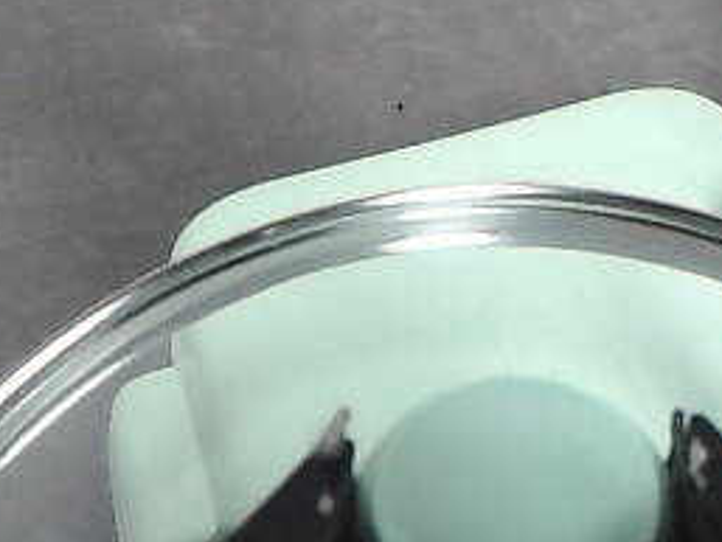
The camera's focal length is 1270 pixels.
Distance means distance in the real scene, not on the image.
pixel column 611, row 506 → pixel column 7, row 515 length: 3.4 in.
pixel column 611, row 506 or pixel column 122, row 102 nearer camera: Pixel column 611, row 506.
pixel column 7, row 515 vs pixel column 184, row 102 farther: Pixel column 184, row 102.
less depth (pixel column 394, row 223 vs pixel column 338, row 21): Pixel column 394, row 223.
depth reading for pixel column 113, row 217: 17.3 in.
